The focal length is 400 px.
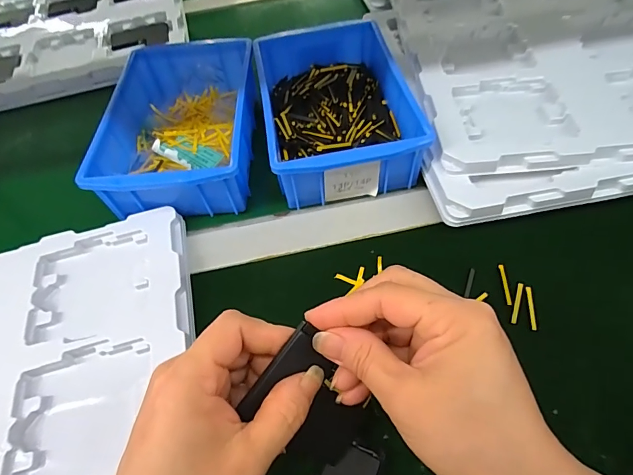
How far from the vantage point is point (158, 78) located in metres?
0.451

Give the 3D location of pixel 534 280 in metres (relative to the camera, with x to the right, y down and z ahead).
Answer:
(0.166, 0.033, 0.303)

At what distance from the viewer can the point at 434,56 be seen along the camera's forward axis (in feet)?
1.372

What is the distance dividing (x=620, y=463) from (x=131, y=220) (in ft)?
1.294

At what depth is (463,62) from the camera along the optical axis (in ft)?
1.357

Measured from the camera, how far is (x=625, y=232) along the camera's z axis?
0.316 metres

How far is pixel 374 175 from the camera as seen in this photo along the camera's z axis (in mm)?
347

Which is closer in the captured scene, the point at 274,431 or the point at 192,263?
the point at 274,431

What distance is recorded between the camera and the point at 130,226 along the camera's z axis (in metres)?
0.349

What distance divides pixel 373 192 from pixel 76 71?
0.420m

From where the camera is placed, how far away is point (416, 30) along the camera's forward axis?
451 millimetres

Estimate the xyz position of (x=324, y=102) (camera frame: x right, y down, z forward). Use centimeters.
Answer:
(0.9, -14.6, 42.7)

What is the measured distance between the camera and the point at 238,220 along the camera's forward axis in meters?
0.369

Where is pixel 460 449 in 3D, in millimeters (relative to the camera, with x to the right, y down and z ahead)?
(56, 82, 153)

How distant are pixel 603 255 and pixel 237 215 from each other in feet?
1.006

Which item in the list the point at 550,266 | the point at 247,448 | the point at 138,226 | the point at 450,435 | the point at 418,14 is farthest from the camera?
the point at 418,14

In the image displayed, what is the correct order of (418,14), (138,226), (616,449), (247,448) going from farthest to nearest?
(418,14) → (138,226) → (616,449) → (247,448)

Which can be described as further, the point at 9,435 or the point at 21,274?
the point at 21,274

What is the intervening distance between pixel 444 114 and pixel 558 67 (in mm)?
137

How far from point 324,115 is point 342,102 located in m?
0.024

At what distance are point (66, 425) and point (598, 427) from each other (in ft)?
1.138

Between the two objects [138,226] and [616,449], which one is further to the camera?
[138,226]

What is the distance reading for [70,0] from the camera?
619 millimetres
